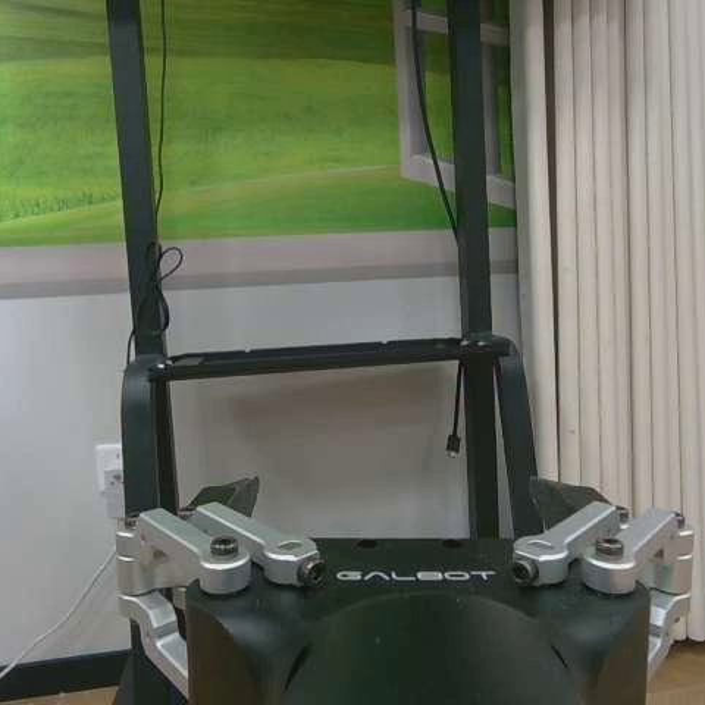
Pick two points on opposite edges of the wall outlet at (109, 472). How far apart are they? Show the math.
True size ≈ 12.4 cm
Edges: (108, 444), (111, 517)
Apparent size = √((111 − 108)² + (517 − 444)²) = 73 px
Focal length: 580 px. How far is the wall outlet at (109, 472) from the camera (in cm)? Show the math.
Distance from the camera = focal length × true size ÷ apparent size = 580 × 12.4 ÷ 73 = 98.5 cm
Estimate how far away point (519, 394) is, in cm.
84.0
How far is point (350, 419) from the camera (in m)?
1.045
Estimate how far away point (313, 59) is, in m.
0.981
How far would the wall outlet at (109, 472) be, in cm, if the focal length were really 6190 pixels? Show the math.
Distance from the camera = focal length × true size ÷ apparent size = 6190 × 12.4 ÷ 73 = 1051.5 cm
